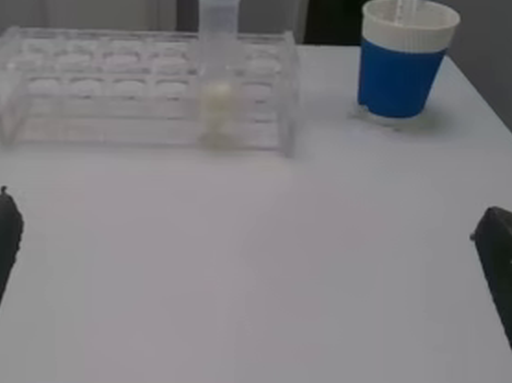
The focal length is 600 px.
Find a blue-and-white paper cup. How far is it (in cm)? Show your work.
Pixel: (406, 46)
Edge pixels: (362, 57), (441, 62)
Size in the image = sqrt((441 - 362)^2 + (62 - 57)^2) = 79 px
Real size: about 6.4 cm
Distance from the camera = focal length * real size / size in the image = 600 * 6.4 / 79 = 48.6 cm
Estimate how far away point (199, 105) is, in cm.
47.1
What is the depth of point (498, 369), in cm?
32.0
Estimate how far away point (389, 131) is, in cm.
51.8
